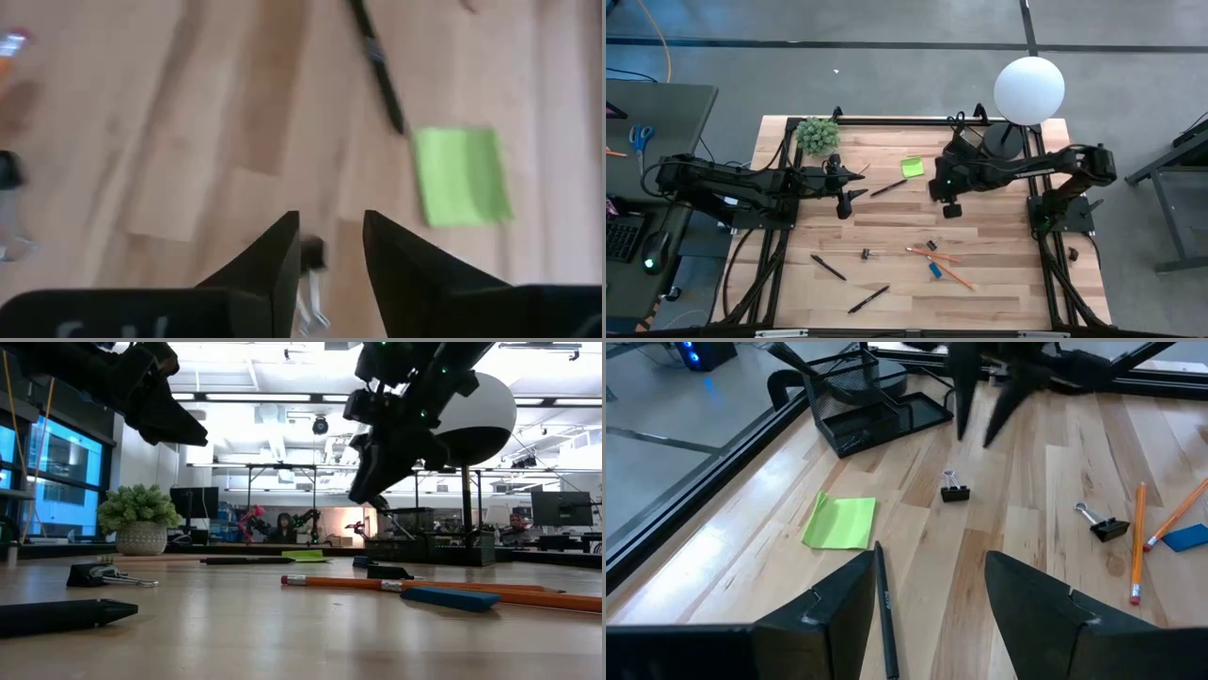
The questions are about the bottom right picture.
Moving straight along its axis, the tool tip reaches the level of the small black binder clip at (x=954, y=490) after 0.262 m.
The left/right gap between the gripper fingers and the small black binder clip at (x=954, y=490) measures 0.044 m to the right.
